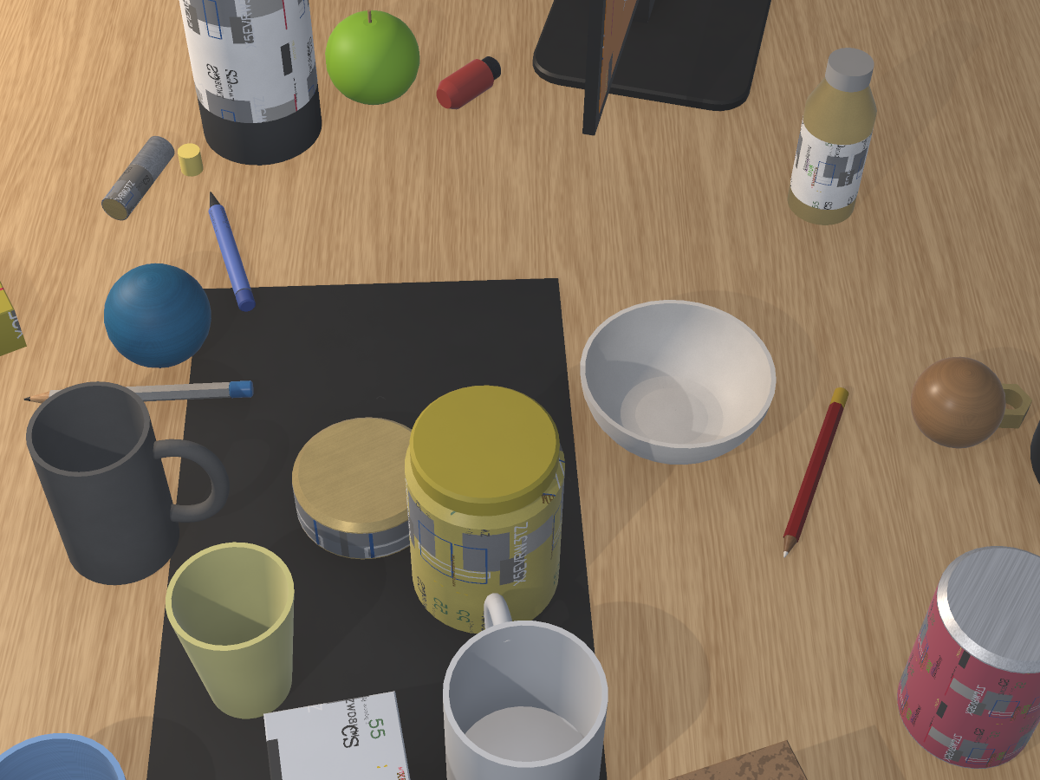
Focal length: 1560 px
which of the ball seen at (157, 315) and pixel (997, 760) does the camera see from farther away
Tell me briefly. The ball seen at (157, 315) is farther.
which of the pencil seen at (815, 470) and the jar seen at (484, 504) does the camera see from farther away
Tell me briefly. The pencil is farther.
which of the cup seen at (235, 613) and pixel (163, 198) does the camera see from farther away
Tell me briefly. Pixel (163, 198) is farther.
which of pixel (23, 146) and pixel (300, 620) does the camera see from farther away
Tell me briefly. Pixel (23, 146) is farther.
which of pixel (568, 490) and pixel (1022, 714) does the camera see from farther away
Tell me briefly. Pixel (568, 490) is farther.
